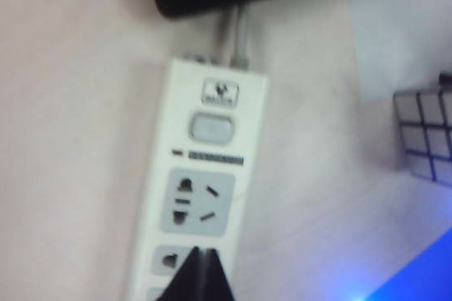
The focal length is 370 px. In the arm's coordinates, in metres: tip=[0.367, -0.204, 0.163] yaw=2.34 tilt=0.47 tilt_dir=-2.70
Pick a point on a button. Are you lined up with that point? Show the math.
Button: at (210, 129)
Spot straight below the gripper: (190, 165)
Gap right in the image: about 0.010 m
Gap up in the image: about 0.019 m
Image right, in the arm's axes = (cos(yaw), sin(yaw)) = (cos(2.34), sin(2.34)) = (-0.696, 0.718)
Image up, in the arm's axes = (-sin(yaw), cos(yaw)) = (-0.718, -0.696)
Move = gap right * image right + gap up * image up = 0.010 * (-0.696, 0.718) + 0.019 * (-0.718, -0.696) = (-0.021, -0.006) m
New position = tip + move = (0.367, -0.204) + (-0.021, -0.006) = (0.346, -0.210) m
Distance to move = sqrt((-0.021)^2 + (-0.006)^2) = 0.022 m
Lined up (within 0.02 m)? 0.022 >= 0.02, so no
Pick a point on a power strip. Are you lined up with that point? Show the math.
Power strip: at (212, 109)
Spot straight below the gripper: (190, 165)
Gap right in the image: about 0.011 m
Gap up in the image: about 0.030 m
Image right, in the arm's axes = (cos(yaw), sin(yaw)) = (cos(2.34), sin(2.34)) = (-0.696, 0.718)
Image up, in the arm's axes = (-sin(yaw), cos(yaw)) = (-0.718, -0.696)
Move = gap right * image right + gap up * image up = 0.011 * (-0.696, 0.718) + 0.030 * (-0.718, -0.696) = (-0.029, -0.013) m
New position = tip + move = (0.367, -0.204) + (-0.029, -0.013) = (0.338, -0.217) m
Distance to move = sqrt((-0.029)^2 + (-0.013)^2) = 0.032 m
Lined up (within 0.02 m)? 0.032 >= 0.02, so no
